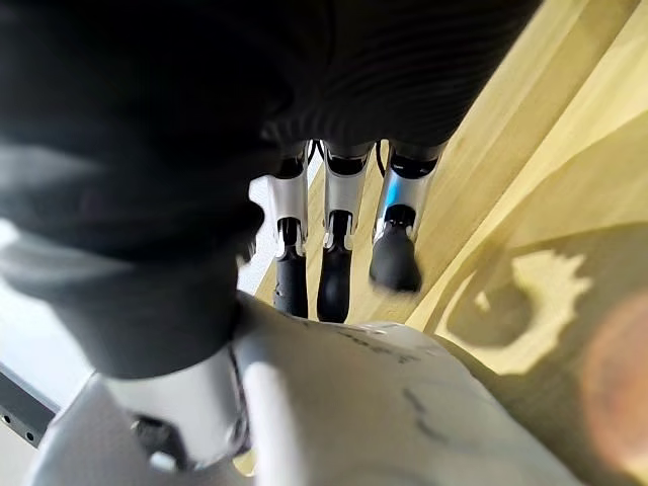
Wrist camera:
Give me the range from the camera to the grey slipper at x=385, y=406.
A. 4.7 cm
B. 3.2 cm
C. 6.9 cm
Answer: C
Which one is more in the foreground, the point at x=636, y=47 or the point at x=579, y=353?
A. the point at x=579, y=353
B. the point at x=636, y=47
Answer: A
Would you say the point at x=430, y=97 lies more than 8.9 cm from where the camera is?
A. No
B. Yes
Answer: A
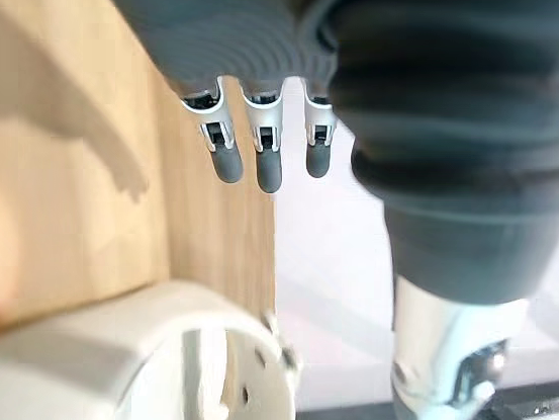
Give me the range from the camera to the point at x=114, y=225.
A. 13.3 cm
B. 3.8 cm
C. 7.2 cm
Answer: A
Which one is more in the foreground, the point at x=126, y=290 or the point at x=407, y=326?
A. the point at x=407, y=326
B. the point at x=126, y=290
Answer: A
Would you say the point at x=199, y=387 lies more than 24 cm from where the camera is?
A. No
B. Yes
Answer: A
